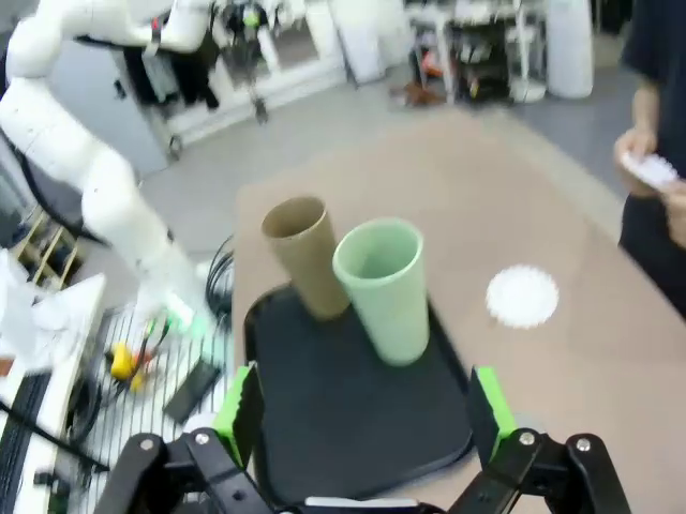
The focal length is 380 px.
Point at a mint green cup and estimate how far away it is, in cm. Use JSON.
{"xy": [379, 257], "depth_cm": 41.9}
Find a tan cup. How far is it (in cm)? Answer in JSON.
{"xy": [308, 240], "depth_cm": 42.9}
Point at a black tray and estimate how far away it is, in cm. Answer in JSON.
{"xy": [356, 425], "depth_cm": 41.6}
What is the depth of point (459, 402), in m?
0.399
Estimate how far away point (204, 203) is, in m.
2.889
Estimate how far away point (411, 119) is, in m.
2.881
